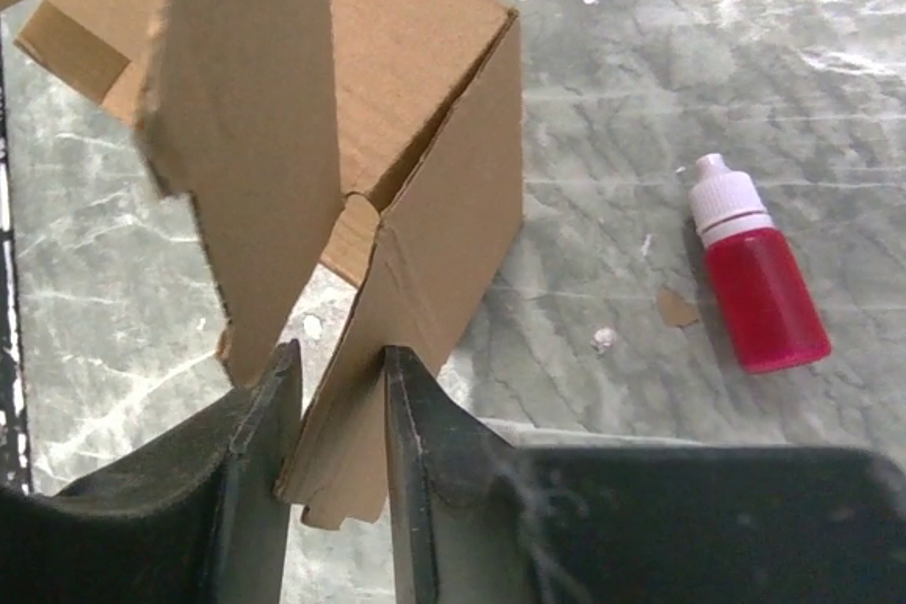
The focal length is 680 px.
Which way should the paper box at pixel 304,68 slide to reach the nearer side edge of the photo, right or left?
left
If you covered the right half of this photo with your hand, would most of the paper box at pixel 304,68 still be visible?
yes
